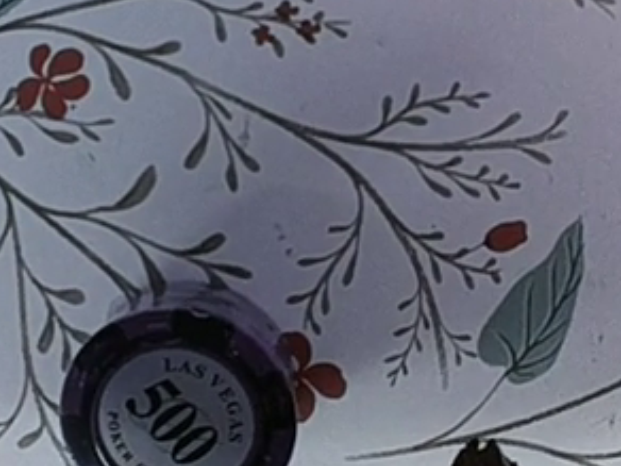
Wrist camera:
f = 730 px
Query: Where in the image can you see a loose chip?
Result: [177, 409]
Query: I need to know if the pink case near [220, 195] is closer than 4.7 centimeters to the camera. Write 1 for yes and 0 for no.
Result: Not in this picture
